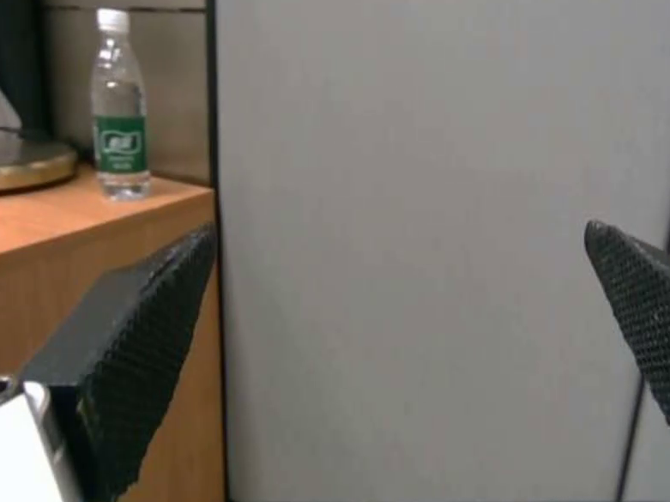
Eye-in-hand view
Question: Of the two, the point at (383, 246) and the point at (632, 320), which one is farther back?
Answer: The point at (383, 246)

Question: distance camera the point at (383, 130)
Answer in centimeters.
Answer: 49.8 centimetres

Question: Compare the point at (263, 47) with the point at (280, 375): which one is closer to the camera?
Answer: The point at (263, 47)

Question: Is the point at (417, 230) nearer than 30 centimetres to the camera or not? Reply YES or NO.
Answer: NO

